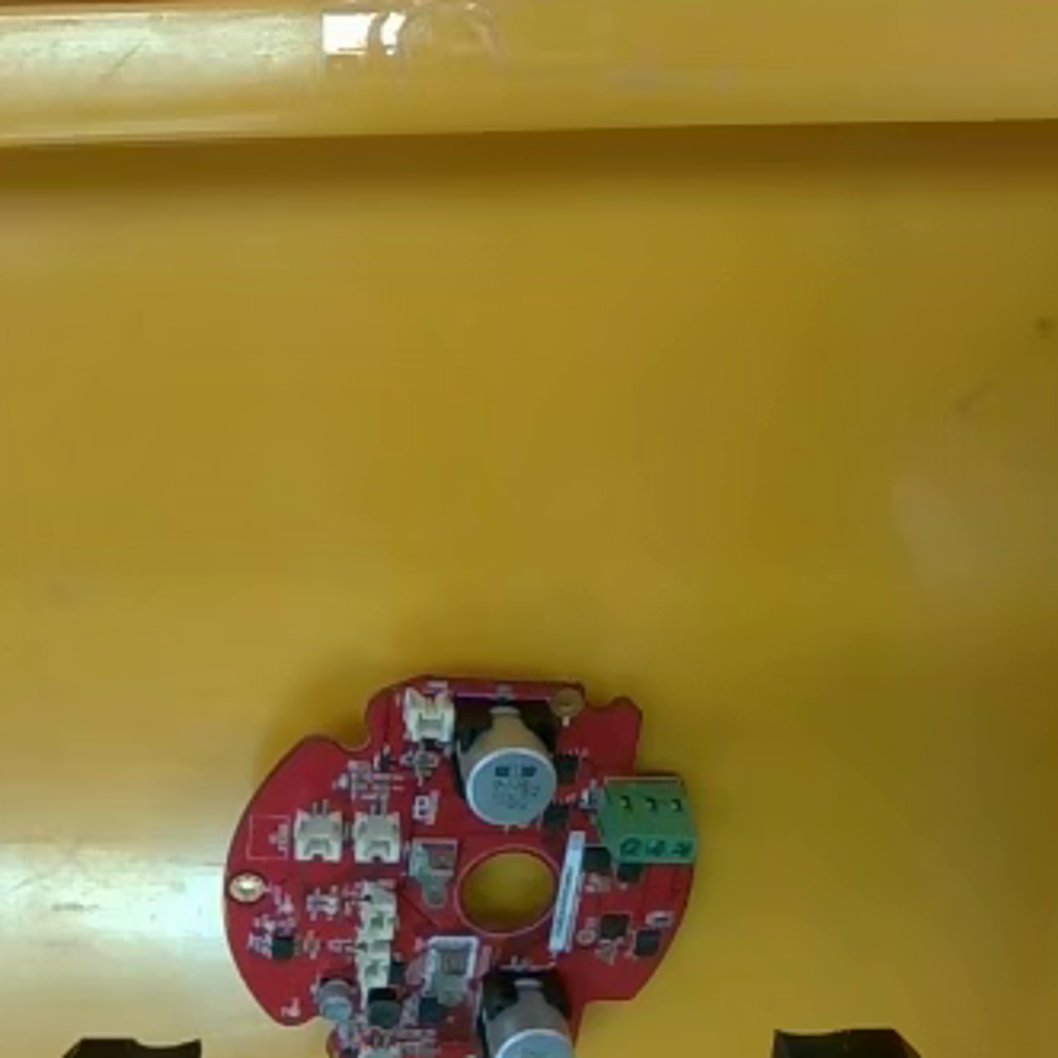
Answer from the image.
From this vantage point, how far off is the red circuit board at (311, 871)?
0.231m

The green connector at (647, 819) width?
0.018m

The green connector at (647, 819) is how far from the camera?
0.235m

